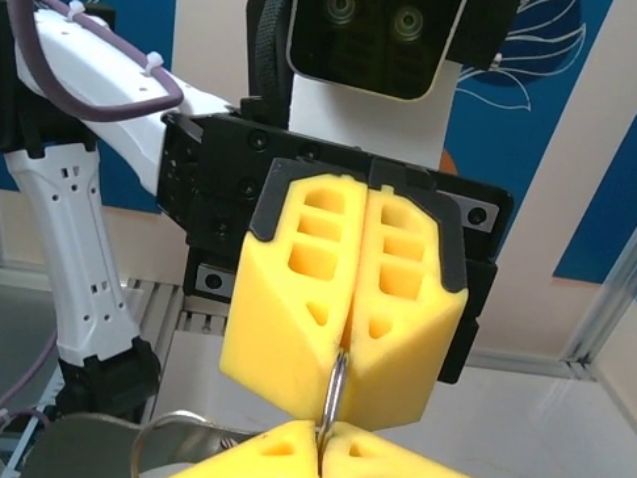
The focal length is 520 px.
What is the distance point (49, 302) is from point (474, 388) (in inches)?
25.30

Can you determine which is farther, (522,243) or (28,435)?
(522,243)

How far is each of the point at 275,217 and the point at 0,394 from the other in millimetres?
616

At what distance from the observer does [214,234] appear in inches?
6.52

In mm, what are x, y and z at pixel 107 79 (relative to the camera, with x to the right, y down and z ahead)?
(-134, -101, 330)

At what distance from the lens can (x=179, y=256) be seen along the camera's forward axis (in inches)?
31.86

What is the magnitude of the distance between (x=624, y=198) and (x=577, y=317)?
23.8cm

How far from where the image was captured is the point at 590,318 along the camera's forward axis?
0.917m

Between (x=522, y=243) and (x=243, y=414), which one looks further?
(x=522, y=243)

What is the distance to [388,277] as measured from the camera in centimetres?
11.3

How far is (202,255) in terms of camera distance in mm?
174

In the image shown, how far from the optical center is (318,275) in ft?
0.369

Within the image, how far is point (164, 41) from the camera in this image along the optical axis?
2.150 ft

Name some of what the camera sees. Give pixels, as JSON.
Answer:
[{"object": "keyring", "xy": [336, 393]}]

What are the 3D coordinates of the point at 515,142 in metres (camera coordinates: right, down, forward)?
(0.282, -0.138, 0.746)

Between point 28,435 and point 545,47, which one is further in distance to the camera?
point 545,47

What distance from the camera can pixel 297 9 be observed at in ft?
0.455

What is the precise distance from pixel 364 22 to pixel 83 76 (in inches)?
10.47
